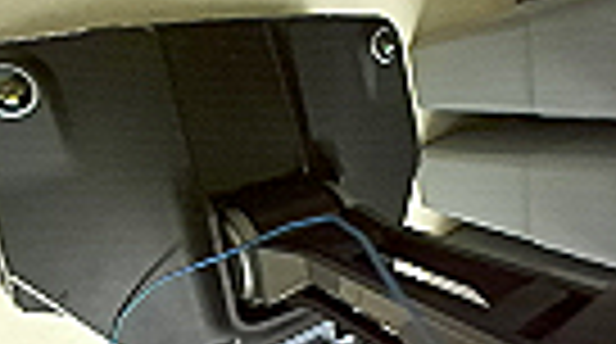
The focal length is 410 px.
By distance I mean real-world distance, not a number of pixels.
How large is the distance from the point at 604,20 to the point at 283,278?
2.339 ft

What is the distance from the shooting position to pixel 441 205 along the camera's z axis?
118.4 centimetres

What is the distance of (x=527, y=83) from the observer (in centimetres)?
86.7

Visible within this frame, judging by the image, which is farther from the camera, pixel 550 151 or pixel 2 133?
pixel 550 151

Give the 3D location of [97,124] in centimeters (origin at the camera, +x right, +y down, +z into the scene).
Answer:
(-24.6, -5.6, 47.7)

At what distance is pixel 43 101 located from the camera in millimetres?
448

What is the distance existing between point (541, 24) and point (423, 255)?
65.3cm

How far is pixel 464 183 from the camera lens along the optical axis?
3.520 feet

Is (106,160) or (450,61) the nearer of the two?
(106,160)

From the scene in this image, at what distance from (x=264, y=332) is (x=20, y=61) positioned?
447 mm

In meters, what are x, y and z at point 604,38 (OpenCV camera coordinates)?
(0.513, -0.231, 0.730)

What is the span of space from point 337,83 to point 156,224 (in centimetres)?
34.4

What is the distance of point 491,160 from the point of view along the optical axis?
0.983 m

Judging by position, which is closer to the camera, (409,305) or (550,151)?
(409,305)

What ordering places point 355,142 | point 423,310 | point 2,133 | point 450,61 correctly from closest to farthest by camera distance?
point 423,310, point 2,133, point 355,142, point 450,61

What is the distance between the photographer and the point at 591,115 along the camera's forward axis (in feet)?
2.585

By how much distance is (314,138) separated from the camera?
0.628 metres

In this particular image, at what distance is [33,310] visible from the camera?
0.481m

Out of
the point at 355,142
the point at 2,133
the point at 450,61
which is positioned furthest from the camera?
the point at 450,61

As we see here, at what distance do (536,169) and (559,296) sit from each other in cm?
70.2

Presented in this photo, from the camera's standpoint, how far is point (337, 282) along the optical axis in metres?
0.372

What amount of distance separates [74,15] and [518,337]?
2.580ft

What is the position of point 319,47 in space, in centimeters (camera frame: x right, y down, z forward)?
(1.7, -19.1, 63.6)
